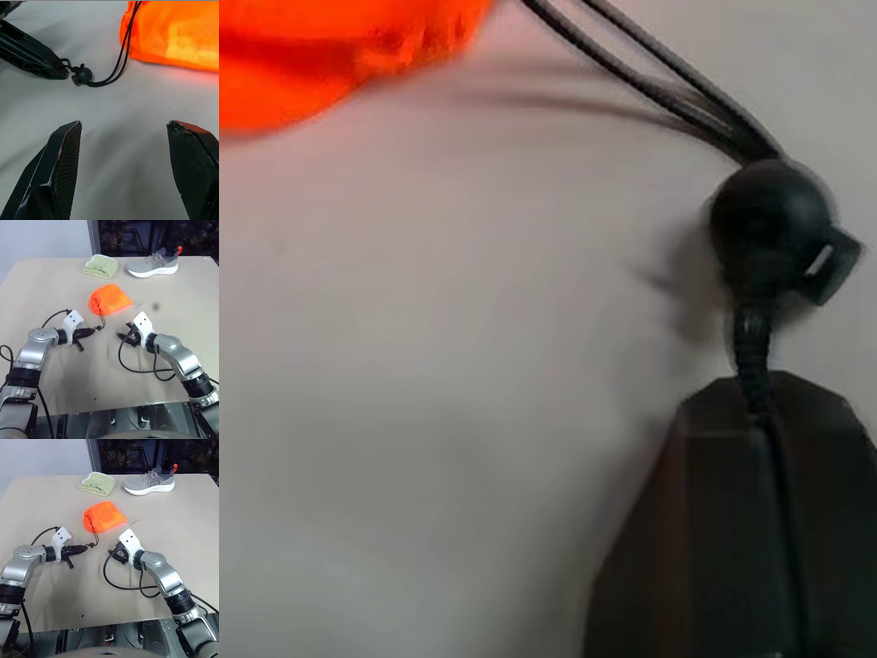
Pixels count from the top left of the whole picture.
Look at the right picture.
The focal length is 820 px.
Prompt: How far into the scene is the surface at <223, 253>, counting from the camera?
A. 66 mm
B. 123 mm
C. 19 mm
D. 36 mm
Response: B. 123 mm

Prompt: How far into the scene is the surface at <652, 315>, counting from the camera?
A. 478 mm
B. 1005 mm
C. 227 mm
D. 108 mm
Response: D. 108 mm

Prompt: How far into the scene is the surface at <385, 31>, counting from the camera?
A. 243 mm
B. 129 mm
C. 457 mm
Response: B. 129 mm

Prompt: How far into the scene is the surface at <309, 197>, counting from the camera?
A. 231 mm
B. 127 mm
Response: B. 127 mm

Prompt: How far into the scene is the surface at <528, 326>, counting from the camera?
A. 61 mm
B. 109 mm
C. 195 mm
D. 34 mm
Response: B. 109 mm

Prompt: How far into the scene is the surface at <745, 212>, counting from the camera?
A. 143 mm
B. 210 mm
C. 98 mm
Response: C. 98 mm

